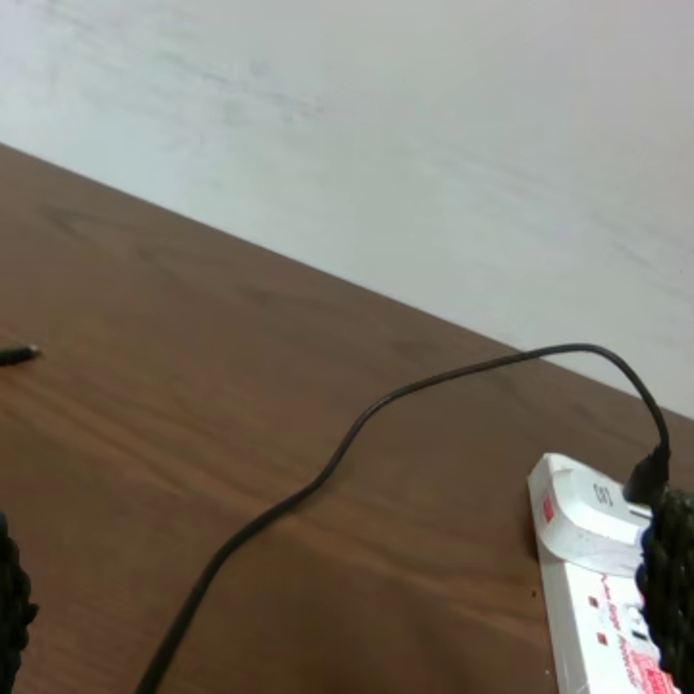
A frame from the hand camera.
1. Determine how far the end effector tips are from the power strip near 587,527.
27.3 centimetres
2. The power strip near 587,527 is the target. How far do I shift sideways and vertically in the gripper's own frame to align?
13.8 centimetres to the right, then 14.8 centimetres down
